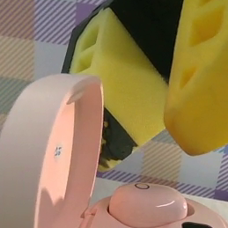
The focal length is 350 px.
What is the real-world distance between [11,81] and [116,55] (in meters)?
0.715

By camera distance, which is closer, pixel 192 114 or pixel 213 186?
pixel 192 114

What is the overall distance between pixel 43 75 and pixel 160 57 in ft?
2.175

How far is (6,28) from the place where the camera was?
0.783m

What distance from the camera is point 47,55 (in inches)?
30.59

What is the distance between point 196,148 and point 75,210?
3.6 cm

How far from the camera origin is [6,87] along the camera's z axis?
81.8 centimetres

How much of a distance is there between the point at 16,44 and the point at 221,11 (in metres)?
0.746

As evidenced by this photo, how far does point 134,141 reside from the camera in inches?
5.10

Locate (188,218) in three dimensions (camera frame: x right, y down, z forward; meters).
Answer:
(0.020, 0.028, 0.088)

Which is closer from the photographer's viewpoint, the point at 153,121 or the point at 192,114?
the point at 192,114

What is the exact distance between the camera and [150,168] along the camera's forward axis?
780 mm

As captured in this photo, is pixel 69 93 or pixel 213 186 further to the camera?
pixel 213 186

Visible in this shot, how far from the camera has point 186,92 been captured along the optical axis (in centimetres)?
8.5

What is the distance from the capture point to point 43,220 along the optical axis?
2.93 inches

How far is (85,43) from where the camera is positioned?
0.145m

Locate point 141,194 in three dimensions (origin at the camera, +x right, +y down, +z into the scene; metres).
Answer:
(0.007, 0.022, 0.091)
